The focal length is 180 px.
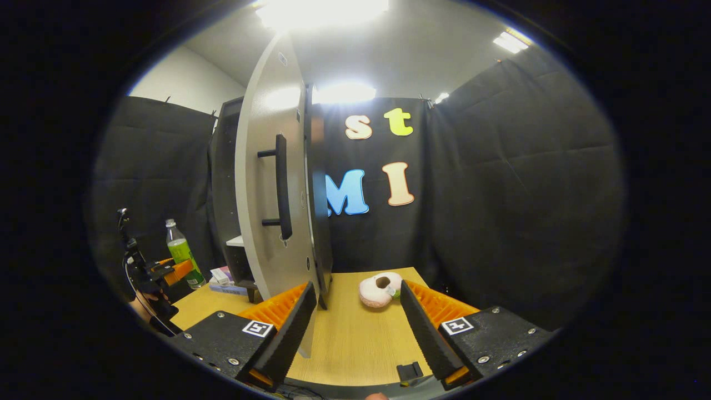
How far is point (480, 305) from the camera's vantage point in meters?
0.594

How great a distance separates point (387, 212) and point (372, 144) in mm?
505

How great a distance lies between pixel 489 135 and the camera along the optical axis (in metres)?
0.627

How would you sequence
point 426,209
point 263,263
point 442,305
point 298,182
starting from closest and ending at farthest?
point 442,305
point 263,263
point 298,182
point 426,209

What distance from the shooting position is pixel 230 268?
53.6cm

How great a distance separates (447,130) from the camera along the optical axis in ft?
3.010

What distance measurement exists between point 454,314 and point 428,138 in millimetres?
1252

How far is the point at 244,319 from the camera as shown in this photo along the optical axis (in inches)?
2.57

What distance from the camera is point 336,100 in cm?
114.3

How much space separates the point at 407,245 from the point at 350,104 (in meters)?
1.201

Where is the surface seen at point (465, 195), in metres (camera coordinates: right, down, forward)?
(0.578, -0.054, 0.815)

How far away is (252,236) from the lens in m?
0.166

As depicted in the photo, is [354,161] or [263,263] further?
[354,161]

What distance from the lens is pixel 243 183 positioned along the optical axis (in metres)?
0.158

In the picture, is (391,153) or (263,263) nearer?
(263,263)

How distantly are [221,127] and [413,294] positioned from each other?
35.20 inches

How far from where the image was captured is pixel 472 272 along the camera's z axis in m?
0.708

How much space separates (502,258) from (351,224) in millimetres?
864

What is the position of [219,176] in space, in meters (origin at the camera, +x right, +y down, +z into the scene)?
(-0.547, -0.125, 0.553)

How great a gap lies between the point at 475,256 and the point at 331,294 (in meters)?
0.734

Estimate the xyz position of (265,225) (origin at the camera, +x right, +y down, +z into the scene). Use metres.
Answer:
(-0.112, 0.030, 0.200)

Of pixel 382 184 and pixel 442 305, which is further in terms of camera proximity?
pixel 382 184

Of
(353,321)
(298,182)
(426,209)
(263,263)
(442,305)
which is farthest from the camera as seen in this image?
(426,209)
